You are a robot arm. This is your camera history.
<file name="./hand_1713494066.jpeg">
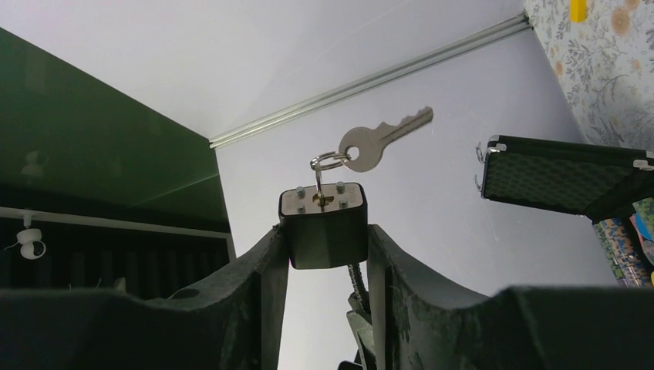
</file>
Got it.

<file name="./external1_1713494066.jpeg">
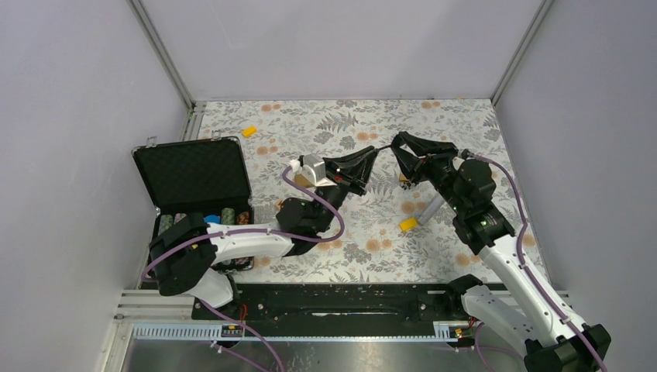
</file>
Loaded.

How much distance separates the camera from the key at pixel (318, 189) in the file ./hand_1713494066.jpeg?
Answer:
approximately 13.4 cm
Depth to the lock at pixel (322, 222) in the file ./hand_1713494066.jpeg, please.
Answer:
approximately 12.8 cm
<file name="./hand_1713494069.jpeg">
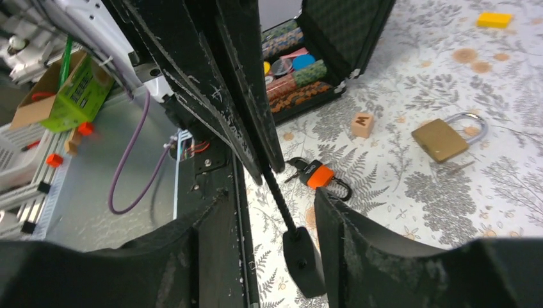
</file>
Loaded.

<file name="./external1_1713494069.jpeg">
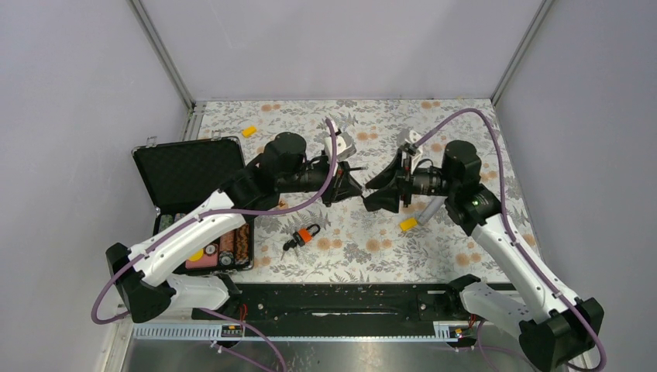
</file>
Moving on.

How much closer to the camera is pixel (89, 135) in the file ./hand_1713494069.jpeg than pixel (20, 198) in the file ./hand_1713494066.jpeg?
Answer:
71.2 cm
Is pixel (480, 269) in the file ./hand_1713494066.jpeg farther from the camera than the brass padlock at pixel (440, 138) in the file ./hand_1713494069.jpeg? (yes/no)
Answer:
yes
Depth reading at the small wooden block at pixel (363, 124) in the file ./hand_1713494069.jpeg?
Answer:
approximately 47.0 cm
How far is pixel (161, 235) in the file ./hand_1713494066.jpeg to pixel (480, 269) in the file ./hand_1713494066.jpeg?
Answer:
approximately 193.7 cm
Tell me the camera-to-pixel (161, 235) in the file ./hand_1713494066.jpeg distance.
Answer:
approximately 208.9 cm
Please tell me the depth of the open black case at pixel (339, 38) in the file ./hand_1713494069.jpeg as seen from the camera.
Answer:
approximately 56.5 cm
